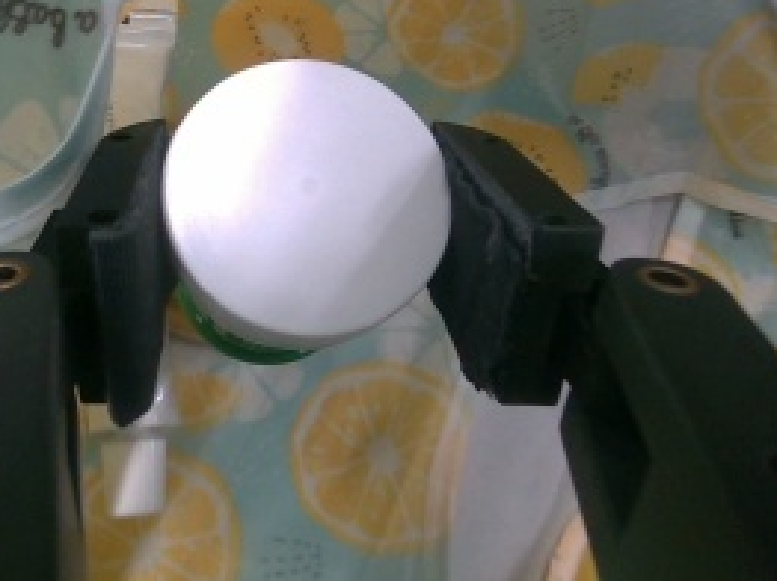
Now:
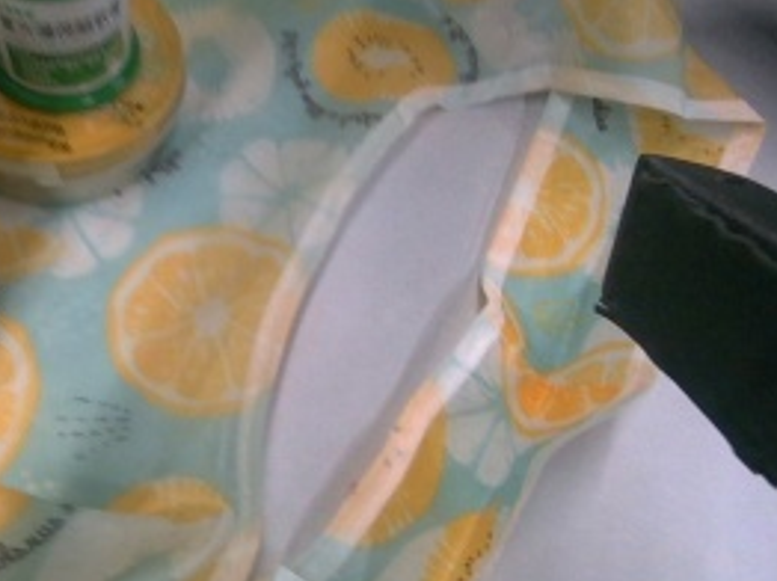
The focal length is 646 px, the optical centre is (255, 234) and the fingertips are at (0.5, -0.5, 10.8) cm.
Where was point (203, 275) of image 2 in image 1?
[370, 412]
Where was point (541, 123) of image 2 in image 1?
[673, 229]
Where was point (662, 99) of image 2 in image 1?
out of view
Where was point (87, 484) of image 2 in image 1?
out of view
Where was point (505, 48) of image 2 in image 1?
[638, 154]
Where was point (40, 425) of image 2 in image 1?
[246, 566]
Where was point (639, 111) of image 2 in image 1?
out of view
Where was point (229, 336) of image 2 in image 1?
[404, 477]
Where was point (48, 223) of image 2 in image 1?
[227, 369]
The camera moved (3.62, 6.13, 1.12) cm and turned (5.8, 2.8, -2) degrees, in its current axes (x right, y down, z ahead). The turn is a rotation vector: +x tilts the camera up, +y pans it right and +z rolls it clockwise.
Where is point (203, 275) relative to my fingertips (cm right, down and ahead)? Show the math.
Match in image 1: (370, 412)
Lens distortion: small
Without the rotation = (370, 412) rotated by (-5.8, -2.8, 2) degrees = (333, 487)
Disparity in y = 487 - 275 = 212 px
Pixels from centre = 487 - 234 = 253 px
Depth = (focal length × move down - pixels from centre × move ahead) / disparity = (646 × 6.13 - 253 × 1.12) / 212 = (3959.98 - 283.36) / 212 = 3676.62 / 212 = 17.3 cm
Right of the camera = (x - centre x) × depth / focal length = (203 - 255) × 17.3 / 646 = -1.4 cm
Down from the camera = (y - centre y) × depth / focal length = (275 - 234) × 17.3 / 646 = 1.1 cm
From the fingertips = (right, down, depth) - fingertips = (-1.4, 1.1, 17.3) - (0.5, -0.5, 10.8) = (-1.9, 1.6, 6.5) cm
Would closing now pinch that exact spot? no
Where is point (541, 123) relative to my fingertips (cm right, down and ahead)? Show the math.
Match in image 1: (673, 229)
Lens distortion: small
Without the rotation = (673, 229) rotated by (-5.8, -2.8, 2) degrees = (630, 307)
Disparity in y = 307 - 123 = 184 px
Pixels from centre = 307 - 234 = 73 px
Depth = (focal length × move down - pixels from centre × move ahead) / disparity = (646 × 6.13 - 73 × 1.12) / 184 = (3959.98 - 81.76) / 184 = 3878.22 / 184 = 21.1 cm
Right of the camera = (x - centre x) × depth / focal length = (541 - 255) × 21.1 / 646 = 9.3 cm
Down from the camera = (y - centre y) × depth / focal length = (123 - 234) × 21.1 / 646 = -3.6 cm
From the fingertips = (right, down, depth) - fingertips = (9.3, -3.6, 21.1) - (0.5, -0.5, 10.8) = (8.8, -3.1, 10.3) cm
Would closing now pinch that exact spot? no
